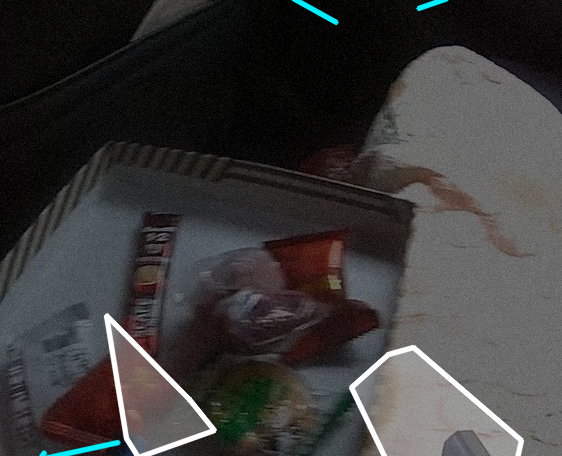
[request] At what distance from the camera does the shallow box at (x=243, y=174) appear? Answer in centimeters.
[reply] 29.4
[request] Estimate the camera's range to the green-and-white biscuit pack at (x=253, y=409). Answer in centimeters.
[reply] 18.5
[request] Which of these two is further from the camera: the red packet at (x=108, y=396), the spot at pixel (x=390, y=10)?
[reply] spot at pixel (x=390, y=10)
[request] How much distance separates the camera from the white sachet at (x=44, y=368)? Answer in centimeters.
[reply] 20.0
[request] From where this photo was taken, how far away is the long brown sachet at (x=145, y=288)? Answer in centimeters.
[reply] 25.0
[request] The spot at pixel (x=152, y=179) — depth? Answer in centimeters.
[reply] 31.3
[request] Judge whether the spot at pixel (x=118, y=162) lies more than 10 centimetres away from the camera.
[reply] Yes
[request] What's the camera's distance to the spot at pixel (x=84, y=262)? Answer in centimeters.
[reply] 27.4
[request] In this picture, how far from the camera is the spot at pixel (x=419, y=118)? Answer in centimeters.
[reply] 40.4
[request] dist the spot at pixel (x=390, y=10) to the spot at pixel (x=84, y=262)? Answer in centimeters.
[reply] 54.7
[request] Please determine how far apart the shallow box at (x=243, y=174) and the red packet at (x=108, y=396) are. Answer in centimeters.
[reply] 17.0
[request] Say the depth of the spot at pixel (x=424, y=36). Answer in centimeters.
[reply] 59.9
